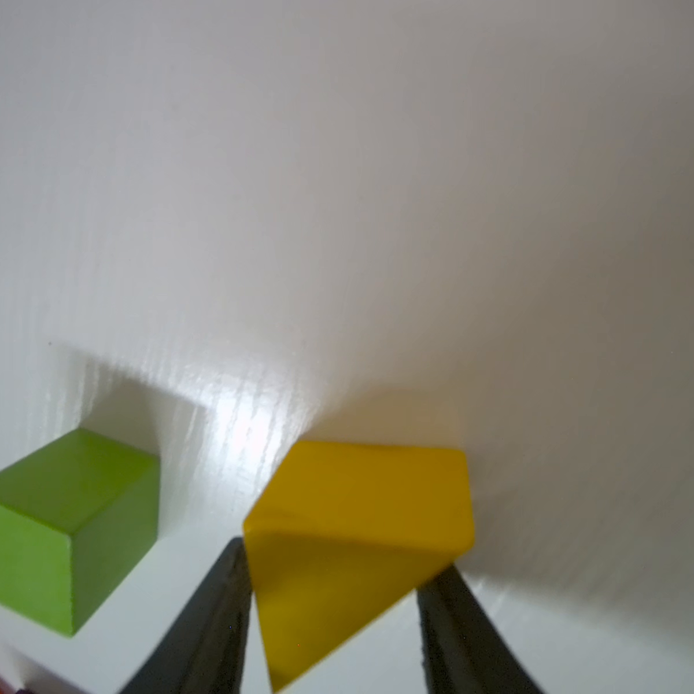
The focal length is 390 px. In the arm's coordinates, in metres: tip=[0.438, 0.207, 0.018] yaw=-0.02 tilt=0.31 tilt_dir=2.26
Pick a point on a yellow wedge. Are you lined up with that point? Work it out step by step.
Yellow wedge: pixel (364, 499)
Going straight down, the gripper lands at: (328, 562)
Offset right in the picture ≈ 0.009 m
Offset up in the picture ≈ 0.023 m
Picture right, in the arm's axes = (cos(yaw), sin(yaw)) = (cos(-0.02), sin(-0.02)) = (1.000, -0.020)
Picture up, in the arm's axes = (-sin(yaw), cos(yaw)) = (0.020, 1.000)
Move = offset right · picture right + offset up · picture up = 0.009 · (1.000, -0.020) + 0.023 · (0.020, 1.000) = (0.009, 0.023) m
New position = tip + move = (0.438, 0.207) + (0.009, 0.023) = (0.447, 0.230) m
Length of the move = √(0.009² + 0.023²) = 0.025 m
Lined up (within 0.02 m)? 0.025 ≥ 0.02, so no
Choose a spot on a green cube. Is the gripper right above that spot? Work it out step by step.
Green cube: pixel (58, 528)
Going straight down, the gripper lands at: (328, 562)
Offset right in the picture ≈ -0.062 m
Offset up in the picture ≈ 0.010 m
Picture right, in the arm's axes = (cos(yaw), sin(yaw)) = (cos(-0.02), sin(-0.02)) = (1.000, -0.020)
Picture up, in the arm's axes = (-sin(yaw), cos(yaw)) = (0.020, 1.000)
Move = offset right · picture right + offset up · picture up = -0.062 · (1.000, -0.020) + 0.010 · (0.020, 1.000) = (-0.062, 0.011) m
New position = tip + move = (0.438, 0.207) + (-0.062, 0.011) = (0.376, 0.218) m
Length of the move = √((-0.062)² + 0.011²) = 0.063 m
Lined up (within 0.02 m)? 0.063 ≥ 0.02, so no
